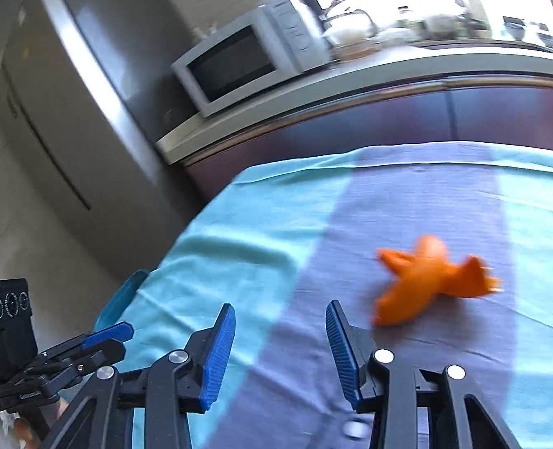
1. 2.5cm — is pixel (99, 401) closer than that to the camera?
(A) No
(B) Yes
A
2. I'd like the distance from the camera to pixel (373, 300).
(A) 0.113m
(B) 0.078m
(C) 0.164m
C
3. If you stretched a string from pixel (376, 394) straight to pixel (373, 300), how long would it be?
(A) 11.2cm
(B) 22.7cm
A
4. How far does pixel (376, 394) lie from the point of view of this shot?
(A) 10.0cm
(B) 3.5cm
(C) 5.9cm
C
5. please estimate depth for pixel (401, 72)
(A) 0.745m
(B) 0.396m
B
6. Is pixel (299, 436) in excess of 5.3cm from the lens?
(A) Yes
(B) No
A
